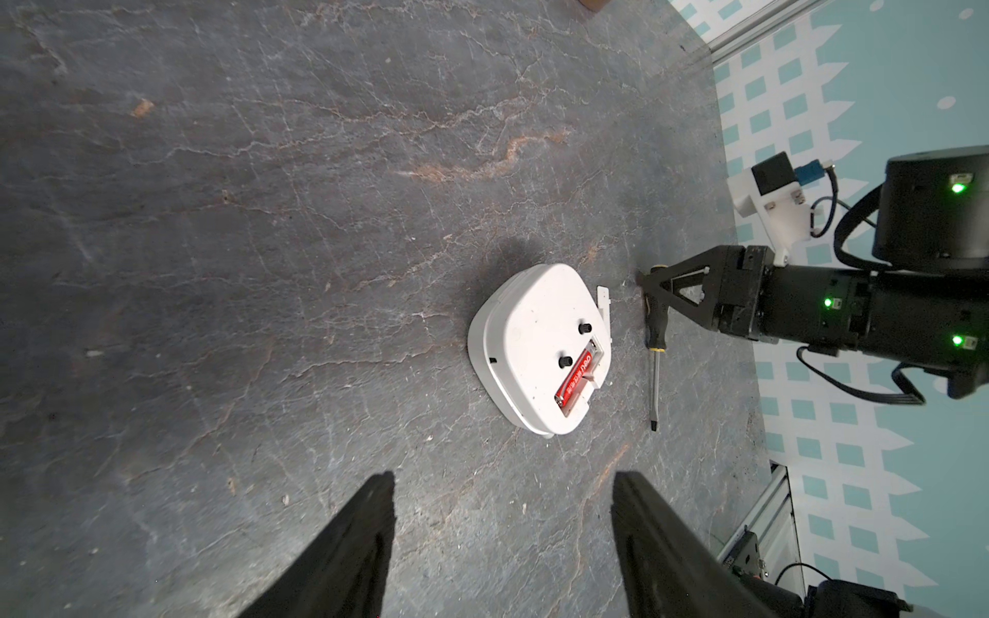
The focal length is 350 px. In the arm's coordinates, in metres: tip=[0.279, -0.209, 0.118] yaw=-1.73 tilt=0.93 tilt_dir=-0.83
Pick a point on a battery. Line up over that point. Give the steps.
Battery: at (577, 375)
Going straight down, the gripper lands at: (366, 442)
Error right in the picture ≈ 0.123 m
Error up in the picture ≈ 0.031 m
Picture right, in the arm's axes = (cos(yaw), sin(yaw)) = (cos(-1.73), sin(-1.73)) = (-0.159, -0.987)
Picture up, in the arm's axes = (-sin(yaw), cos(yaw)) = (0.987, -0.159)
Move = error right × picture right + error up × picture up = 0.123 × (-0.159, -0.987) + 0.031 × (0.987, -0.159) = (0.011, -0.126) m
Target = tip + move = (0.279, -0.209) + (0.011, -0.126) = (0.290, -0.335) m
Distance to move = √(0.011² + (-0.126)²) = 0.126 m
Already lined up (within 0.02 m)? 0.126 ≥ 0.02, so no
